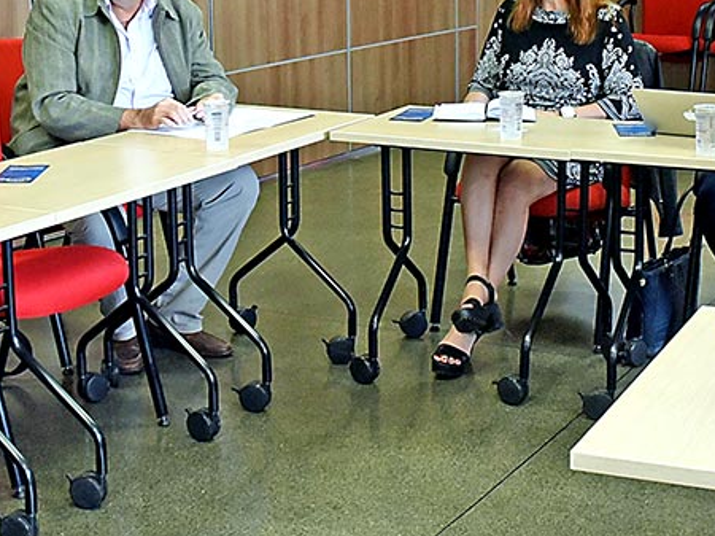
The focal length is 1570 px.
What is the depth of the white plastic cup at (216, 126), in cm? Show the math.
Edge pixels: (216, 95), (216, 151)
Actual span ~ 15.4 cm
Span in the image = 151 - 95 = 56 px
Distance = focal length * actual span / span in the image = 1570 * 15.4 / 56 = 431.8 cm
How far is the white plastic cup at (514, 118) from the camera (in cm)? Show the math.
Edge pixels: (512, 91), (514, 140)
Actual span ~ 14.7 cm
Span in the image = sqrt((514 - 512)**2 + (140 - 91)**2) = 49 px
Distance = focal length * actual span / span in the image = 1570 * 14.7 / 49 = 471.0 cm
